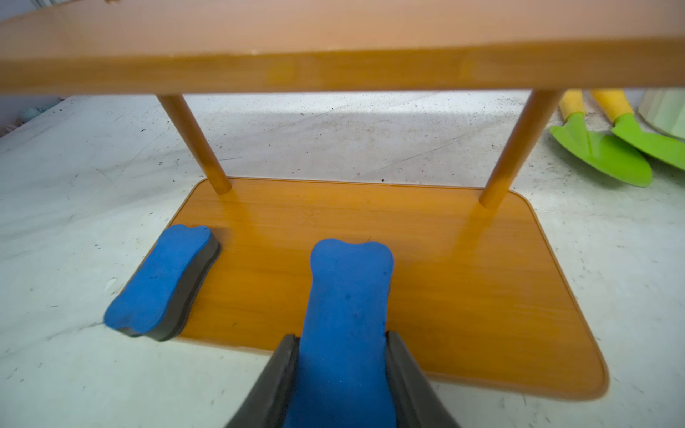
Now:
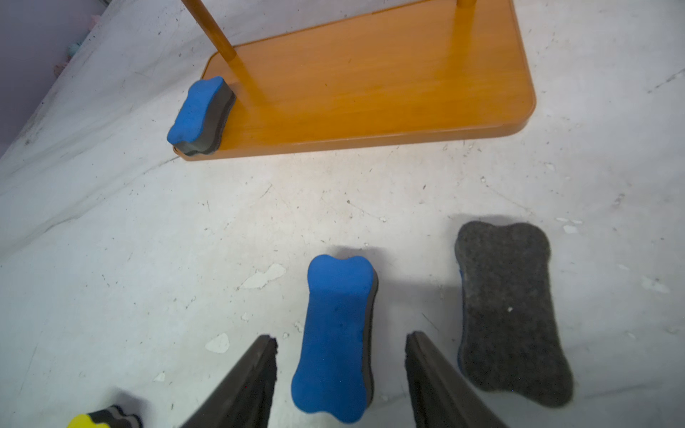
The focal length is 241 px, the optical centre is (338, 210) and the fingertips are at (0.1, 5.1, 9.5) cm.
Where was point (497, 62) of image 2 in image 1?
[540, 291]
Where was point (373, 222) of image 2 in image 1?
out of view
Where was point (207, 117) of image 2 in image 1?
[177, 291]
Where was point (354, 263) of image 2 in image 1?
out of view
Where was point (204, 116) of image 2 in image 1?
[173, 290]
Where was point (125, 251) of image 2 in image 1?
out of view
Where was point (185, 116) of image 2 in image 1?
[143, 283]
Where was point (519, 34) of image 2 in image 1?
[556, 261]
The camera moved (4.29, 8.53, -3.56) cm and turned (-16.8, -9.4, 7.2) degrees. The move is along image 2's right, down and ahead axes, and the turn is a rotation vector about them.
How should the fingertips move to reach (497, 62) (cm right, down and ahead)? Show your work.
Same point in image 1: (540, 291)
Lens distortion: small, but non-square pixels can throw off triangulation
Depth by eye: about 17.0 cm
Right of the camera: about 11.3 cm
Down from the camera: about -9.7 cm
From the fingertips = (right, down, depth) - fingertips = (11.3, -9.7, 17.0) - (0.1, 5.1, 9.5) = (11.2, -14.8, 7.5) cm
Between the fingers? no
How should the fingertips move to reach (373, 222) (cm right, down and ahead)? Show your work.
Same point in image 1: out of view, so can't triangulate
Depth by eye: about 16.2 cm
Right of the camera = (x - centre x) * depth / focal length = (373 - 338) * 16.2 / 241 = 2.4 cm
Down from the camera = (y - centre y) * depth / focal length = (222 - 210) * 16.2 / 241 = 0.8 cm
From the fingertips = (right, down, depth) - fingertips = (2.4, 0.8, 16.2) - (0.1, 5.1, 9.5) = (2.3, -4.3, 6.7) cm
Between the fingers? no
